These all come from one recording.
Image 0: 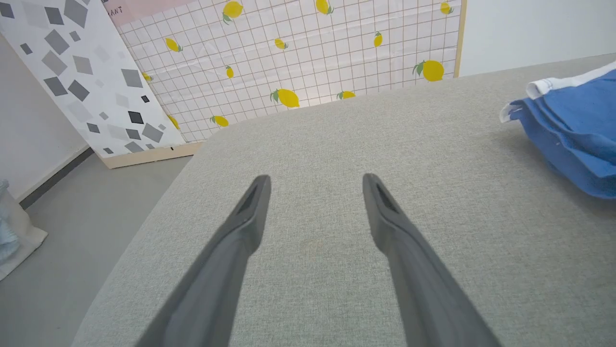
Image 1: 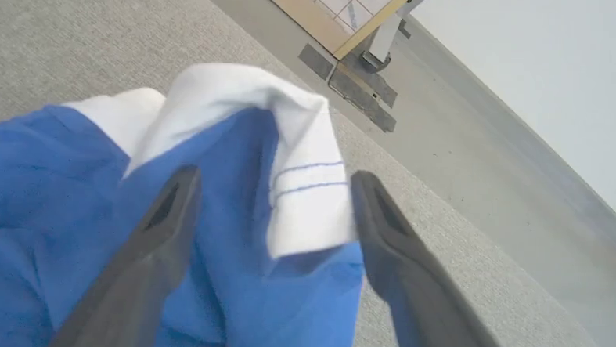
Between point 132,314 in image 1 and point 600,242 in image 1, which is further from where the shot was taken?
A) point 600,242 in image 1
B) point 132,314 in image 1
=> A
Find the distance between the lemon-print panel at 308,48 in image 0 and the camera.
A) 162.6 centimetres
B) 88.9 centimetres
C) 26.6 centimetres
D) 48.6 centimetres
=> B
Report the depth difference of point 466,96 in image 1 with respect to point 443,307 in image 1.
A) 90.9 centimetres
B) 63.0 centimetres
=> A
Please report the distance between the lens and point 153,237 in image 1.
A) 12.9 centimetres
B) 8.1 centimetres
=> B
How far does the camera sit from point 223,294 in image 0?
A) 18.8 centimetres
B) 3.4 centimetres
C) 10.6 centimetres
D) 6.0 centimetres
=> D
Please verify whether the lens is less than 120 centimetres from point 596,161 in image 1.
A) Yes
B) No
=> A
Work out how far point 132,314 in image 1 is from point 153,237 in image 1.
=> 1.7 centimetres
